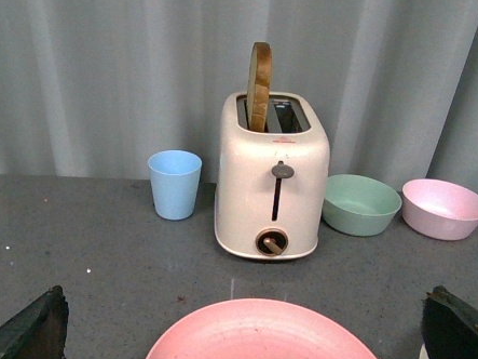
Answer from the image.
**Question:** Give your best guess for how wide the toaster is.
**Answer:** About 5.1 inches

